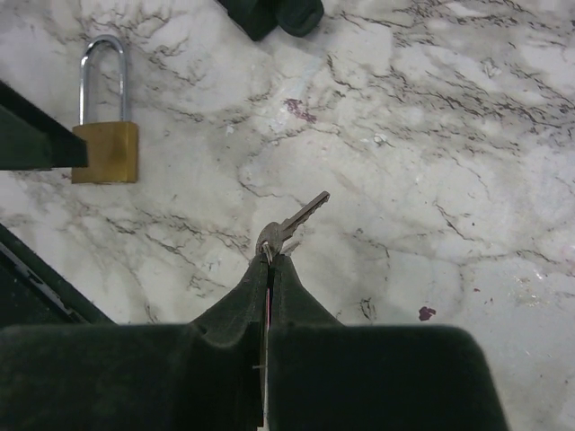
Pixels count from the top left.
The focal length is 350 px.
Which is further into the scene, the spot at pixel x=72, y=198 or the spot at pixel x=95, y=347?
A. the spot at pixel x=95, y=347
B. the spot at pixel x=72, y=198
B. the spot at pixel x=72, y=198
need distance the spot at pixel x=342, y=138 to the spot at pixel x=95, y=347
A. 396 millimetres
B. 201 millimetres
B. 201 millimetres
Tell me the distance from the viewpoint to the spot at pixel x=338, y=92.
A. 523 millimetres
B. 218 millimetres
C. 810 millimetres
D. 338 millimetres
B. 218 millimetres
